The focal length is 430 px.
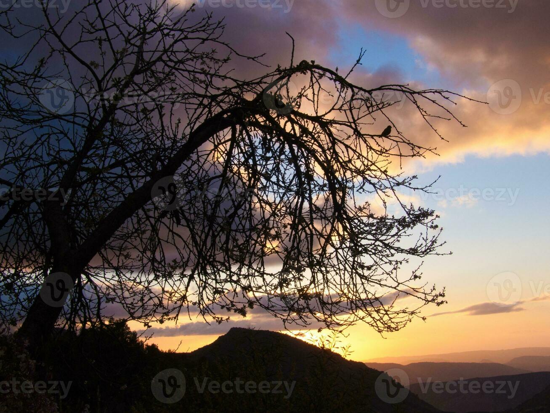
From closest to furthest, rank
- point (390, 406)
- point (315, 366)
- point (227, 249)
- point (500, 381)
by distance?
point (227, 249) < point (315, 366) < point (390, 406) < point (500, 381)

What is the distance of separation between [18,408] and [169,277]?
2163 mm

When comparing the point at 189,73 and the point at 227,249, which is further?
the point at 189,73

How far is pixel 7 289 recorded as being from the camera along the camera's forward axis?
6.24 m

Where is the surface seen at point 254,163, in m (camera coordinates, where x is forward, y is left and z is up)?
(4.62, 0.22, 0.46)

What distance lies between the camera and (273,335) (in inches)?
243

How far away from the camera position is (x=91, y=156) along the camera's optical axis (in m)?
5.91

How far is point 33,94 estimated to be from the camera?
5.79 metres

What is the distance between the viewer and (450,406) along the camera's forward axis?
6588cm

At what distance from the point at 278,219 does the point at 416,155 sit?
1772 mm

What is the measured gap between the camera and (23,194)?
19.9 feet

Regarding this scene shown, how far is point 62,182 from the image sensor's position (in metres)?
6.10

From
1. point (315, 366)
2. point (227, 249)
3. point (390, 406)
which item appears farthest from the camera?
point (390, 406)

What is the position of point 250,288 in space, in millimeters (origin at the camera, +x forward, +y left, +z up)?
(4488, 253, -853)

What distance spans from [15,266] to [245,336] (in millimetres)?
3659

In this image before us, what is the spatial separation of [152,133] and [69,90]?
1241mm

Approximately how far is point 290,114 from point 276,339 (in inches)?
126

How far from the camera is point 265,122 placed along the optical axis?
16.7 ft

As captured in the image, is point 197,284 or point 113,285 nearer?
point 197,284

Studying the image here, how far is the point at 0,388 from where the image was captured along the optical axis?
4.98 metres

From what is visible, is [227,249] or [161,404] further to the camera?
[161,404]

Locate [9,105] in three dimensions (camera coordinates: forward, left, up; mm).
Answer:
(5867, 3595, 1367)

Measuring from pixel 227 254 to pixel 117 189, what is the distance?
240 cm
